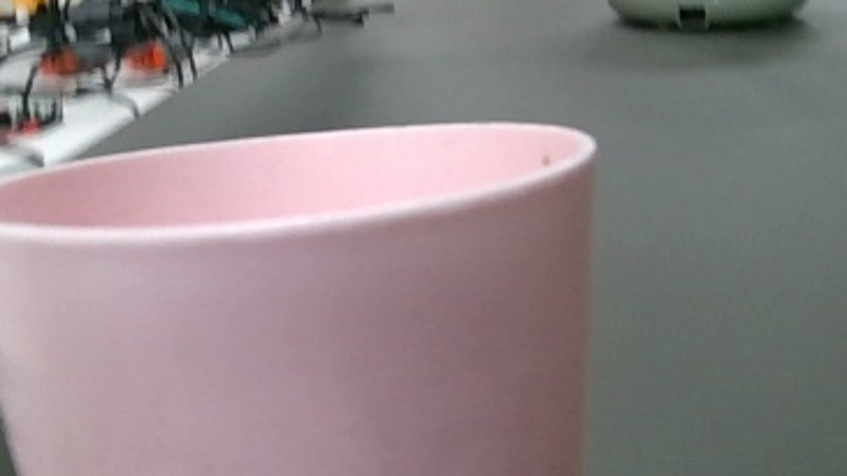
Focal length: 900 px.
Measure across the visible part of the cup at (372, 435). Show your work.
Real span ~ 7.3 cm
Opposite edges: (8, 435), (583, 435)
Apparent span = 583 - 8 = 575 px
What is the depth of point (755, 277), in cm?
40.1
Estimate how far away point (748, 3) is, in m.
1.012
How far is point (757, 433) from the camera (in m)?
0.289
